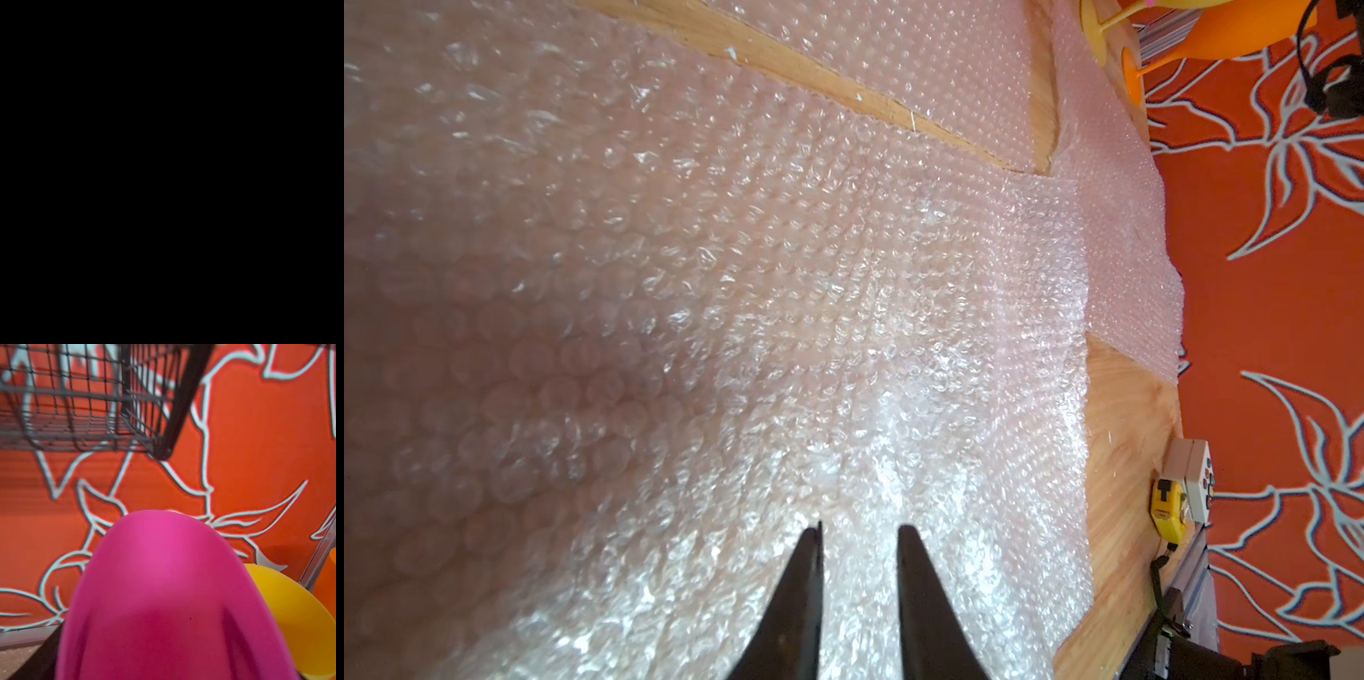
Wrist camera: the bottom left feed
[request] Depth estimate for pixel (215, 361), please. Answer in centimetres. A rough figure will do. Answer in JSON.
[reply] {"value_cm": 19}
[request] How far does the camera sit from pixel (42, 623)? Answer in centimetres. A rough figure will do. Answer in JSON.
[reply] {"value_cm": 27}
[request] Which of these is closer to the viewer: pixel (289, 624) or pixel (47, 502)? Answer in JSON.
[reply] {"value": "pixel (289, 624)"}
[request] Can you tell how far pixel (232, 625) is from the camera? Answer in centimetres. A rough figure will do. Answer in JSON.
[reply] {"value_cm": 9}
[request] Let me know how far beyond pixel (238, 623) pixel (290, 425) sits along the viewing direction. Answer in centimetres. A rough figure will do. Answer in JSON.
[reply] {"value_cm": 16}
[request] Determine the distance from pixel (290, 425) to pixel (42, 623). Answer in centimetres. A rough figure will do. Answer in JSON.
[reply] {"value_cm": 43}
